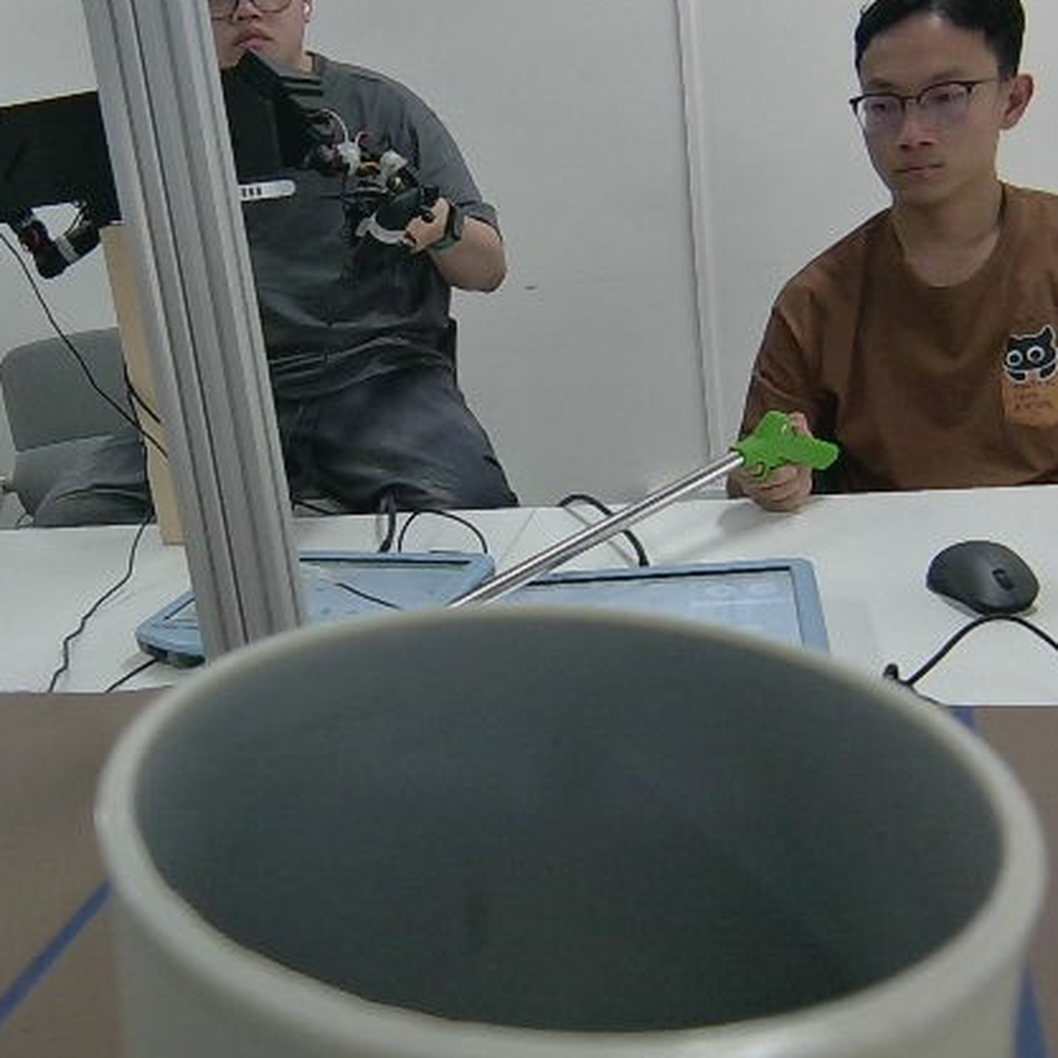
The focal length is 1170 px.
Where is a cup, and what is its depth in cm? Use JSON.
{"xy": [498, 838], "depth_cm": 14.9}
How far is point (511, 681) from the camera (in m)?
0.147
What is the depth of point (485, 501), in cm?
152.2
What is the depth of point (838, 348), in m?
1.499
